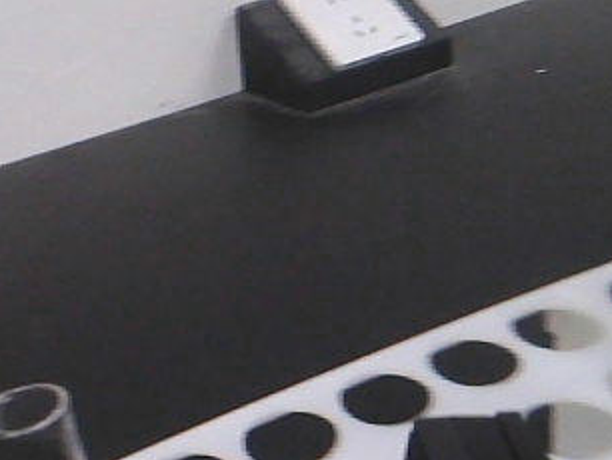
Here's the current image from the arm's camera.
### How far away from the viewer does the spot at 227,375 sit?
43.2 centimetres

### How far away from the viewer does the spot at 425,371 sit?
25.9 centimetres

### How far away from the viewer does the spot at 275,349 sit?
44.8 centimetres

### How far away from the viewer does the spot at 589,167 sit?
60.5 centimetres

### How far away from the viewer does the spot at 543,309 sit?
28.6 centimetres

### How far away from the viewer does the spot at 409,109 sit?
72.4 centimetres

